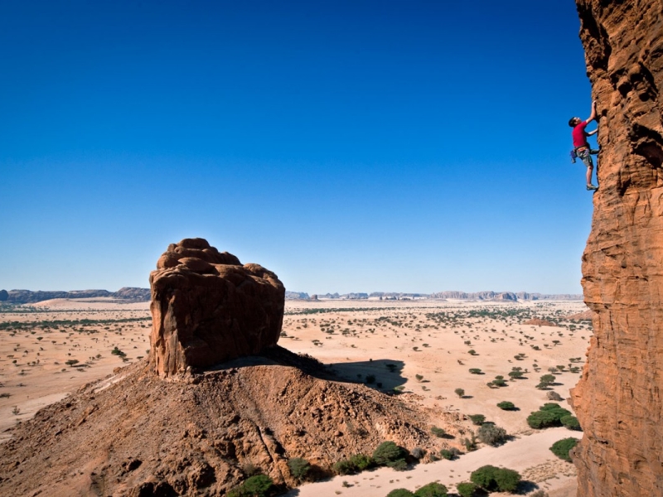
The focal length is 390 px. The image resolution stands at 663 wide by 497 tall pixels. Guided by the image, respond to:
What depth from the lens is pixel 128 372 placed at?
3148 cm

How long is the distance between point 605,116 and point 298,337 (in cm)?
7420

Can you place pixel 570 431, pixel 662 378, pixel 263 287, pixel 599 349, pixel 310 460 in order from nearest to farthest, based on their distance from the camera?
pixel 662 378, pixel 599 349, pixel 310 460, pixel 570 431, pixel 263 287

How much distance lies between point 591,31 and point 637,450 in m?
9.54

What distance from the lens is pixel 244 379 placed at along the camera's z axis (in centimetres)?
2660

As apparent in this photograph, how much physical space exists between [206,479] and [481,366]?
42.5m

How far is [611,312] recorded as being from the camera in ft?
30.4

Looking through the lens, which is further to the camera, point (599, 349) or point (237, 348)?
point (237, 348)

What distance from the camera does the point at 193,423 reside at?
22202mm

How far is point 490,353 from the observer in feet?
204

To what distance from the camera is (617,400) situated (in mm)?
8928

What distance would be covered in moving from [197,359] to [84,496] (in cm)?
945

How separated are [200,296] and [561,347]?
2528 inches

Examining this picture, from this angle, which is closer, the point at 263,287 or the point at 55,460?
the point at 55,460

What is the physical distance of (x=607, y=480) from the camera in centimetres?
926

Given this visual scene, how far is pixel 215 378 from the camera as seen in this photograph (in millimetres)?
25871

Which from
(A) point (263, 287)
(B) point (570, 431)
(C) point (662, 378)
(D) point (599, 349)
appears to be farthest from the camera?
(A) point (263, 287)

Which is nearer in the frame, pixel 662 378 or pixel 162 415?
pixel 662 378

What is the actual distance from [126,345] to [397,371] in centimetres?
5251

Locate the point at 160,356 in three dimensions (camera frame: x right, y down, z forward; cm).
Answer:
(-1175, 744, 2694)

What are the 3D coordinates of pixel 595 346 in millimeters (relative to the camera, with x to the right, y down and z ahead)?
(7060, 2629, 10241)

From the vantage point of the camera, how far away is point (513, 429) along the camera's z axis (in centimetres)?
2839

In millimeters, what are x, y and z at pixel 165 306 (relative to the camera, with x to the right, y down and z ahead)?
(-11117, 3916, 26243)
